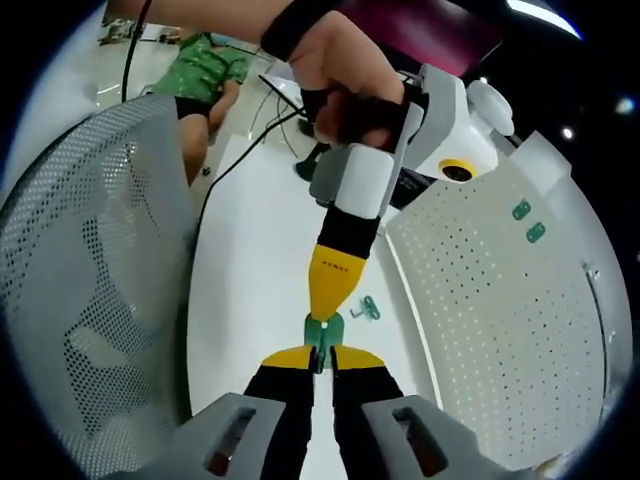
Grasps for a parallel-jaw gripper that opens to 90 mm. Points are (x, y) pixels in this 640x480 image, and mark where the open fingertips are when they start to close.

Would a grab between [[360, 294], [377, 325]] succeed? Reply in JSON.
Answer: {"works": true}

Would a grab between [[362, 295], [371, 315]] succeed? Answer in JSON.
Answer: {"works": false, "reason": "finger_hits_object"}

